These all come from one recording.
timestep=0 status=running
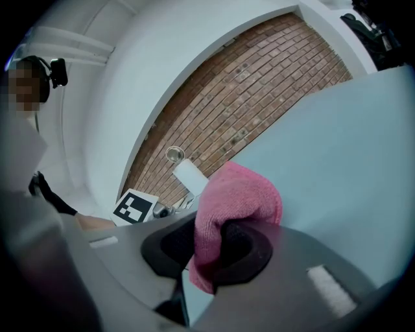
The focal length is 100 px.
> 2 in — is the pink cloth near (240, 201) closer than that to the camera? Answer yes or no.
no
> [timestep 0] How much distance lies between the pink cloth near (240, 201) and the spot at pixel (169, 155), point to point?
25 in
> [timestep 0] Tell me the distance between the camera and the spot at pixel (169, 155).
25 in
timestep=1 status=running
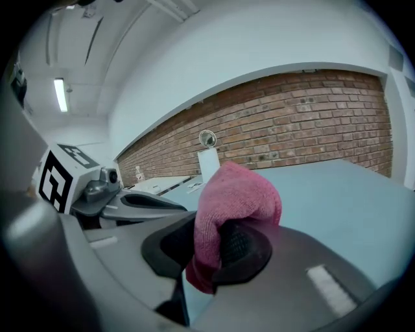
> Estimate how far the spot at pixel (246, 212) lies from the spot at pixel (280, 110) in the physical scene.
31 in
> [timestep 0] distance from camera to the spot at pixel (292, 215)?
4 in
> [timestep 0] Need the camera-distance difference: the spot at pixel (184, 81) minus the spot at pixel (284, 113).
3 in
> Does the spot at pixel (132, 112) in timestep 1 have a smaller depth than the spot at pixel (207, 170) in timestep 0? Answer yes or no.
no
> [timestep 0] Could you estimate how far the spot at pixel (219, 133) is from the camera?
27 in
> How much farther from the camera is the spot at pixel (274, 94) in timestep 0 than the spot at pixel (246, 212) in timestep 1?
17 in
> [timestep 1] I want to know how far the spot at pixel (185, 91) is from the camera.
28 in
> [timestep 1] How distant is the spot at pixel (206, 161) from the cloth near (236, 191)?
21 in
